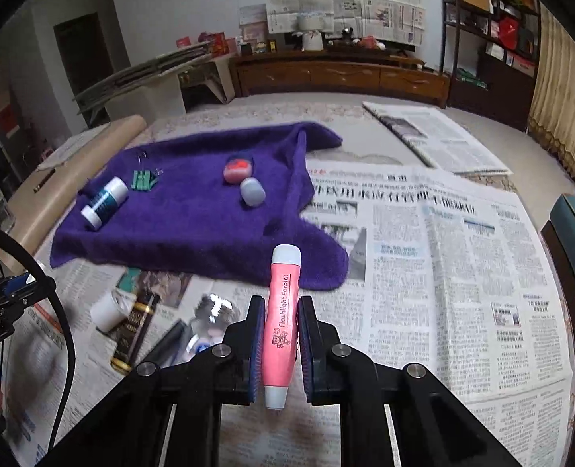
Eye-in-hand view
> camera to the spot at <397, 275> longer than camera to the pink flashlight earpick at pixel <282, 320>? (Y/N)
Y.
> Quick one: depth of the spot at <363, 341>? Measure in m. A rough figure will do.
0.16m.
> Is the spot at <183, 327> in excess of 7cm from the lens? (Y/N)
Y.
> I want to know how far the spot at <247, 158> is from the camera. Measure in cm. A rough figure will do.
29cm.
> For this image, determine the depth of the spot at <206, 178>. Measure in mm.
301mm.
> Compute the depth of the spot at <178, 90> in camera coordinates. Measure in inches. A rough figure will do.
54in.
